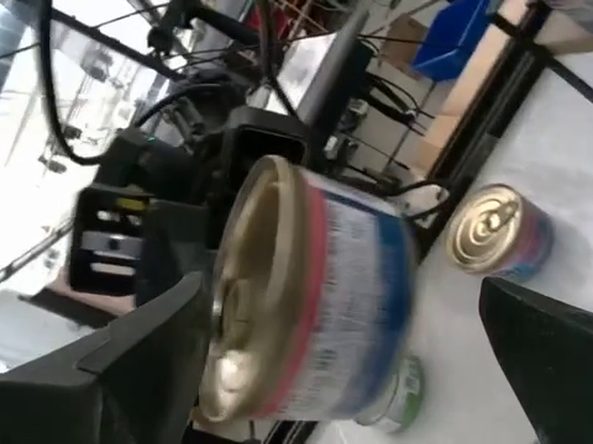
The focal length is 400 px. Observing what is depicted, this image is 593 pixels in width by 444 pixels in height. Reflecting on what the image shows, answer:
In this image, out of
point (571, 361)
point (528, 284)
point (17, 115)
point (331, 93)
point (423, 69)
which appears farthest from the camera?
point (17, 115)

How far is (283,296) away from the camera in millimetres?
109

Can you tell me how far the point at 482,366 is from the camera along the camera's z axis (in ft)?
1.072

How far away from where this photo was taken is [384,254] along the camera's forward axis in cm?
11.8

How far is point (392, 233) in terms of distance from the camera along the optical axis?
122mm

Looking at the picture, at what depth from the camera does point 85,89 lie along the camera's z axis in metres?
3.449

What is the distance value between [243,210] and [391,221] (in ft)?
0.209

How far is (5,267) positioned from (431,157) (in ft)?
13.135

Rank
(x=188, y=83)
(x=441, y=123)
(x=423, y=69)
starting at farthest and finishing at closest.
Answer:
1. (x=423, y=69)
2. (x=441, y=123)
3. (x=188, y=83)

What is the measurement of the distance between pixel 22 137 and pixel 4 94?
357 mm

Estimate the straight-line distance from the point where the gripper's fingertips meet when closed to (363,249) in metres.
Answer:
0.014

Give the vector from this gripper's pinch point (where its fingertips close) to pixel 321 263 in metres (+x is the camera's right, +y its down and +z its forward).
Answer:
(-0.008, -0.008, 0.002)

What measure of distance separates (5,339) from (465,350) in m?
3.687

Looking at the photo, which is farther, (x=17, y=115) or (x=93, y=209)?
(x=17, y=115)

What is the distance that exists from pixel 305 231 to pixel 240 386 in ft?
0.161

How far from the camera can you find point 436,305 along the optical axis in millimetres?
413

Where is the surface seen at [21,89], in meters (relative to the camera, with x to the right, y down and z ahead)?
(-2.306, -1.115, 3.425)

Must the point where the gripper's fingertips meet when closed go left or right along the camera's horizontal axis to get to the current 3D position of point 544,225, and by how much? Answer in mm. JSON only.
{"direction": "right", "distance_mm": 186}

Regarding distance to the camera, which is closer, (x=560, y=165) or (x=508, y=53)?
(x=560, y=165)

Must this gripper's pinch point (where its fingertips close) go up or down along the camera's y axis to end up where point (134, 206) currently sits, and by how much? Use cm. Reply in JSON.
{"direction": "up", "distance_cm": 2.7}

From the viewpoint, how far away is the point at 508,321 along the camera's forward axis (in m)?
0.091

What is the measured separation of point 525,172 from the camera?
14.84 inches

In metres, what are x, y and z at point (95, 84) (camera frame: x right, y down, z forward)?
(-1.707, -1.173, 3.459)

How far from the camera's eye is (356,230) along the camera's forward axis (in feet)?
0.384

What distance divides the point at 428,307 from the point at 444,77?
2.456 m

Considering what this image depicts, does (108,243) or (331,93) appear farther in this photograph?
(331,93)

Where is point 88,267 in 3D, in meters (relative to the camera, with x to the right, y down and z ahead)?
(-0.108, 0.024, 0.212)
